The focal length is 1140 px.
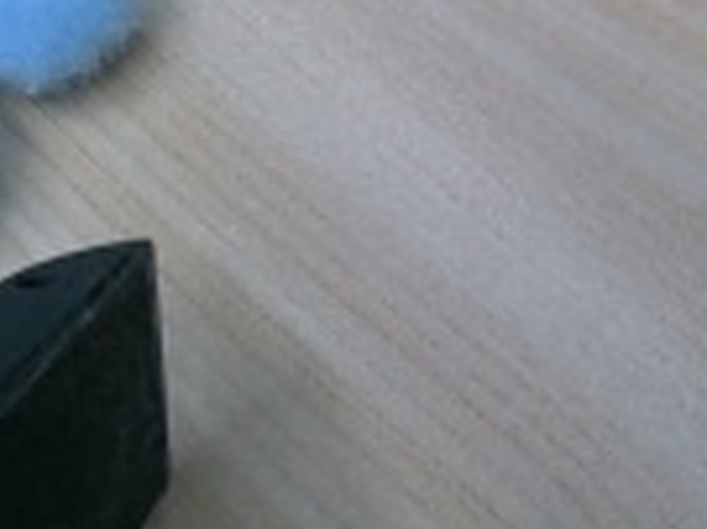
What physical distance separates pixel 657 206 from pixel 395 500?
39 millimetres

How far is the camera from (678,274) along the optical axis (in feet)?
0.356

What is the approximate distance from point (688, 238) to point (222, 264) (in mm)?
46

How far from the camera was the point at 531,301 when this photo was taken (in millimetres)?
109

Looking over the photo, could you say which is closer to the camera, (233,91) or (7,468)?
(7,468)

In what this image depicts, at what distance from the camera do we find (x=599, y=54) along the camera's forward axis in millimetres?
121

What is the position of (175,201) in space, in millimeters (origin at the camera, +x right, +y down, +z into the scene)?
(-18, -6, 119)

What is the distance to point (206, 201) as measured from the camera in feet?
0.389

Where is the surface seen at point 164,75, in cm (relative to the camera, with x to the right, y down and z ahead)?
(-2.0, -2.0, 12.6)

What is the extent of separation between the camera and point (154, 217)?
0.118m

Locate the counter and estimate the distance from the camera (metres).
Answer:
(657, 65), 0.120 metres

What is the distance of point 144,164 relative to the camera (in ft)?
0.398

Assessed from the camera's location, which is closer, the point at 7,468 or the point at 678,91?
the point at 7,468

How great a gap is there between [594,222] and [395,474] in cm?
3.2

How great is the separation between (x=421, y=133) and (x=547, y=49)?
0.057 feet

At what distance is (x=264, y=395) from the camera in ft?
0.355

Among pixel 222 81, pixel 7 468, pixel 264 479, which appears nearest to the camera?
pixel 7 468

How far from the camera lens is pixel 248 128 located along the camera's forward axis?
0.400 feet
